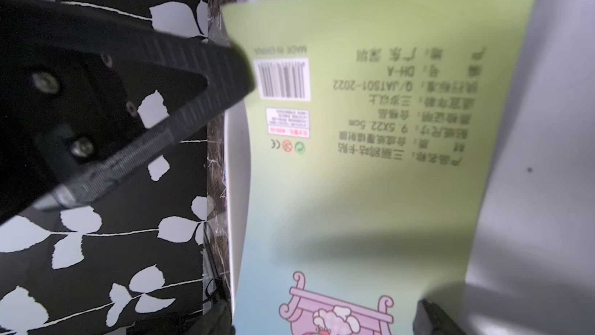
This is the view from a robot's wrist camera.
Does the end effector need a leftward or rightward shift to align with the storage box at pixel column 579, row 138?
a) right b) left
a)
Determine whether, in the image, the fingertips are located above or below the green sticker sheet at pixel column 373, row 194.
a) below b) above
a)
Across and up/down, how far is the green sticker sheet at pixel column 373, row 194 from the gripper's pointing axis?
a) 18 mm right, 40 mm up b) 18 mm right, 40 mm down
a)
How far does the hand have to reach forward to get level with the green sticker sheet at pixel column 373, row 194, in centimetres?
1.6 cm
